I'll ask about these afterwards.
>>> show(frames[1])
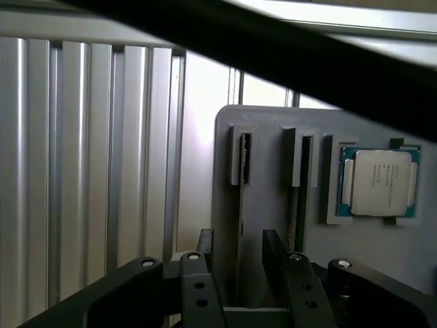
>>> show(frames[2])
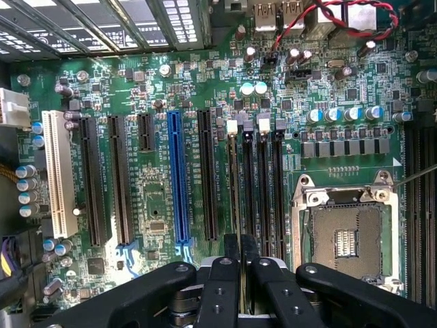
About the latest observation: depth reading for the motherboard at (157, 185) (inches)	7.6
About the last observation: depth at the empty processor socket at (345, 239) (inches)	7.6
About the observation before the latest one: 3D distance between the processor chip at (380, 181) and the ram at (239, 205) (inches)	3.6
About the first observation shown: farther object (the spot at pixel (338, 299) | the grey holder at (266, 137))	grey holder at (266, 137)
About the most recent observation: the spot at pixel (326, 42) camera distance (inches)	7.3
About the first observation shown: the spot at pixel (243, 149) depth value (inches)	6.0
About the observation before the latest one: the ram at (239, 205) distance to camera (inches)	6.8
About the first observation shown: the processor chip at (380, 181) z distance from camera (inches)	6.7
